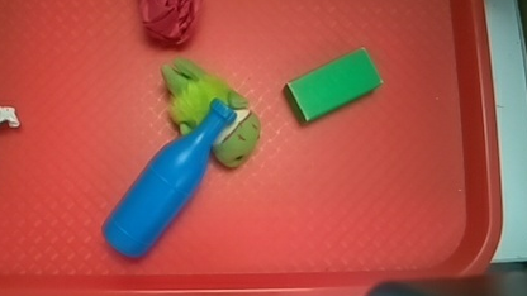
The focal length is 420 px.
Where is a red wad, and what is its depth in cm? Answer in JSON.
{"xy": [170, 1], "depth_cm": 25.3}
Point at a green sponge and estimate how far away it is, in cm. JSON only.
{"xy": [332, 85], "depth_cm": 27.4}
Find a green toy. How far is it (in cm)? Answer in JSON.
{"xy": [209, 108], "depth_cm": 24.6}
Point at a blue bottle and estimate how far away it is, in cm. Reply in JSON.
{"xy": [162, 192], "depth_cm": 24.7}
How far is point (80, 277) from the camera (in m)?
0.276
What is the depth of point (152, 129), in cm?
28.4
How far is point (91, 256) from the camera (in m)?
0.278
